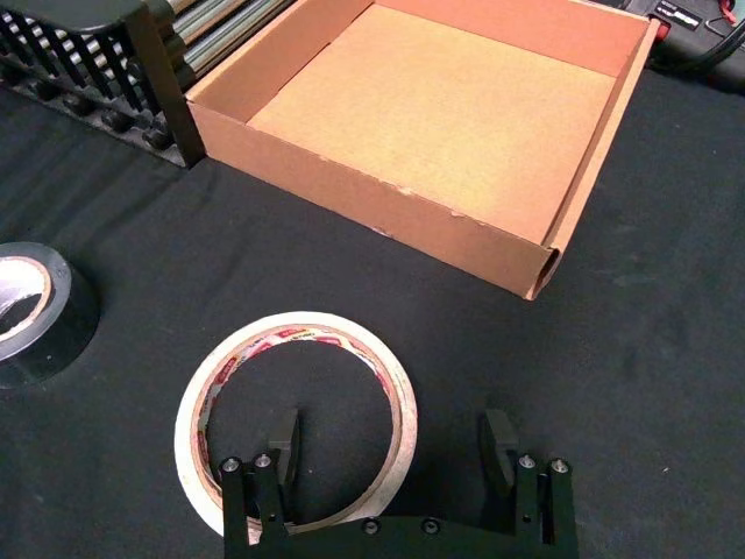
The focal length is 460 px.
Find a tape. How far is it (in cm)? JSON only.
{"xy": [48, 334], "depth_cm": 18.2}
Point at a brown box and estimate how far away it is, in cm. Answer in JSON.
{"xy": [451, 125], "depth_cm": 27.8}
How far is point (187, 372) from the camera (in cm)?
19.6
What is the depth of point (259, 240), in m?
0.233
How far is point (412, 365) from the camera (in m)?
0.198
